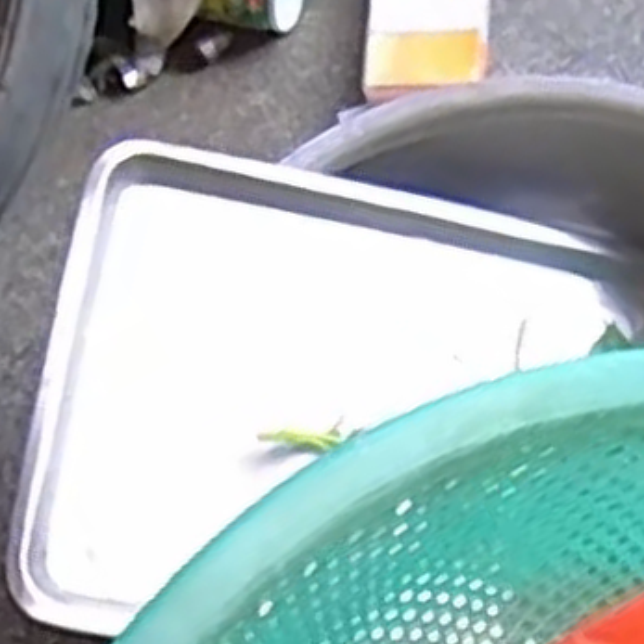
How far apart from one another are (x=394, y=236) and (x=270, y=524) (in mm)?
524

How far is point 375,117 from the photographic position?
84.4 centimetres

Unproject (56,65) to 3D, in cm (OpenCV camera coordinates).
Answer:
(-15.7, -15.3, 83.4)

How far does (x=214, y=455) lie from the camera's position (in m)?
0.749

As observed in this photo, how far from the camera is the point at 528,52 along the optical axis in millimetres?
978

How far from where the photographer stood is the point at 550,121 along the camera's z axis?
81.9 centimetres

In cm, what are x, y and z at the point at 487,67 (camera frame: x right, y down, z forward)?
(11.8, -18.2, 96.9)

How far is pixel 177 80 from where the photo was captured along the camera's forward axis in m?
1.014

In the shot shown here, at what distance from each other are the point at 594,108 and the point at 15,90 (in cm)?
34.1

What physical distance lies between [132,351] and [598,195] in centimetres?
29.9

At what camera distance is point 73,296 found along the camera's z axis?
764 millimetres

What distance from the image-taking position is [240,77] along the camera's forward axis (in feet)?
3.319

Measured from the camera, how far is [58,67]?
0.836 metres

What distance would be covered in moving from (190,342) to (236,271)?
52 mm

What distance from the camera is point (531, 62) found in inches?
38.42

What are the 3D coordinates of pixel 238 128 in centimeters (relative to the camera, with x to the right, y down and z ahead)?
(-5.9, -13.9, 99.5)

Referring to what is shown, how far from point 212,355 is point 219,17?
1.090 feet
